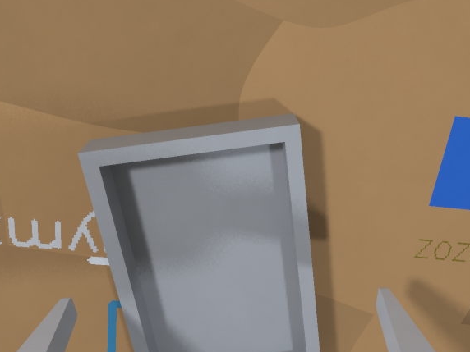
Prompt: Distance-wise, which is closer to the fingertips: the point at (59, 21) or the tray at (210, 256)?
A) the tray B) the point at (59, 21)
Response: A)

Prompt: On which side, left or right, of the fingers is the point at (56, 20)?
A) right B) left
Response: B)

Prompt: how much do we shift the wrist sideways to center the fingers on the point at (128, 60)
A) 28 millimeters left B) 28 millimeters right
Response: A)

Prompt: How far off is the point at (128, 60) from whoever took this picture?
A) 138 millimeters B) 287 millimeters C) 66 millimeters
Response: A)

